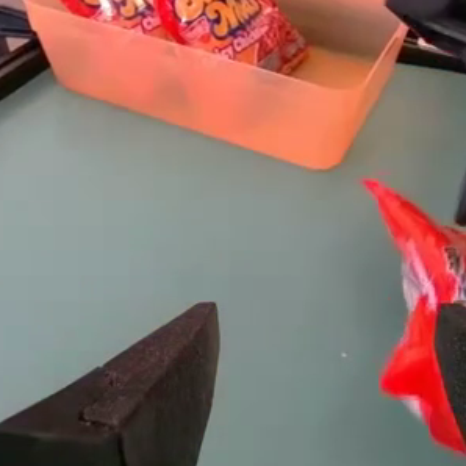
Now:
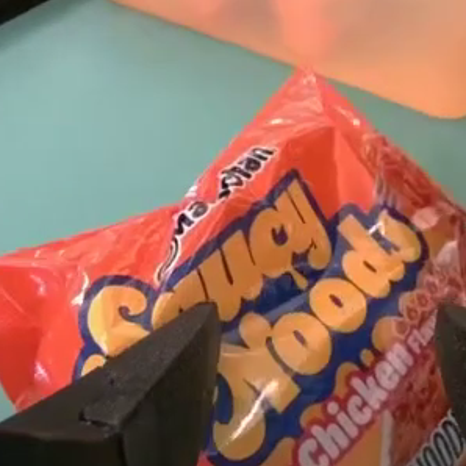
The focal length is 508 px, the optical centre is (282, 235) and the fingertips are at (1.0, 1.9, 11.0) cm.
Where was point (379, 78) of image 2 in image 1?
[269, 145]
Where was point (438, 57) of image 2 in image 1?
[308, 130]
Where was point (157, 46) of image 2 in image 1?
[105, 125]
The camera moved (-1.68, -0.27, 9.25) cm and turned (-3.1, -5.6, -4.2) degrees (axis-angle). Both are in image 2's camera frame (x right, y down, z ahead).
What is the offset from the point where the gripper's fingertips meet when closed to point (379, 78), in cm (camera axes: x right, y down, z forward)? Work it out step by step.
Match in image 1: (269, 145)
Lens distortion: small
Corrected for the turn = (269, 145) rotated by (3.1, 5.6, 4.2) degrees = (327, 117)
Shift in x = 327 − 379 = -52 px
Pixels from centre = 327 − 282 = 45 px
Depth = (focal length × move right − pixels from centre × move ahead) ÷ shift = (508 × (-1.68) − 45 × 9.25) ÷ (-52) = (-853.44 − 416.25) ÷ (-52) = -1269.69 ÷ (-52) = 24.4 cm
Right of the camera = (x − centre x) × depth ÷ focal length = (379 − 282) × 24.4 ÷ 508 = 4.7 cm
Down from the camera = (y − centre y) × depth ÷ focal length = (78 − 235) × 24.4 ÷ 508 = -7.5 cm
Offset = (right, down, depth) − fingertips = (4.7, -7.5, 24.4) − (1.0, 1.9, 11.0) = (3.7, -9.4, 13.4) cm
Between the fingers? no
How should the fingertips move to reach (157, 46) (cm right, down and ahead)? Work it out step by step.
Match in image 1: (105, 125)
Lens distortion: small
Corrected for the turn = (105, 125) rotated by (3.1, 5.6, 4.2) degrees = (166, 89)
Shift in y = 89 − 46 = 43 px
Pixels from centre = 89 − 235 = -146 px
Depth = (focal length × move down − pixels from centre × move ahead) ÷ shift = (508 × (-0.27) − (-146) × 9.25) ÷ 43 = (-137.16 − (-1350.5)) ÷ 43 = 1213.34 ÷ 43 = 28.2 cm
Right of the camera ≈ -7.0 cm
Down from the camera ≈ -10.6 cm
Offset = (right, down, depth) − fingertips = (-7.0, -10.6, 28.2) − (1.0, 1.9, 11.0) = (-8.0, -12.5, 17.2) cm
Between the fingers? no
